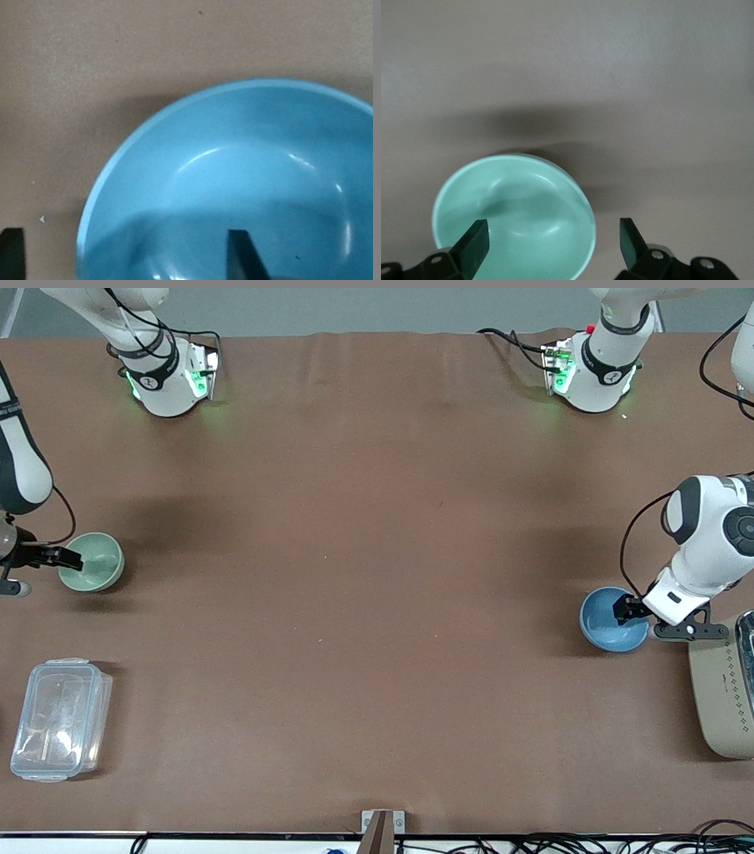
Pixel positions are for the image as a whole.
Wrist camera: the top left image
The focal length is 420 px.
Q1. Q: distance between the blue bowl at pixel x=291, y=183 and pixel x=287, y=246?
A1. 2.9 cm

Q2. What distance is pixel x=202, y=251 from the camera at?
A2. 19.4 cm

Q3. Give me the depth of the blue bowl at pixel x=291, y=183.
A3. 19.3 cm

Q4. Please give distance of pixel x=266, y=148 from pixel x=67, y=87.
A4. 9.3 cm

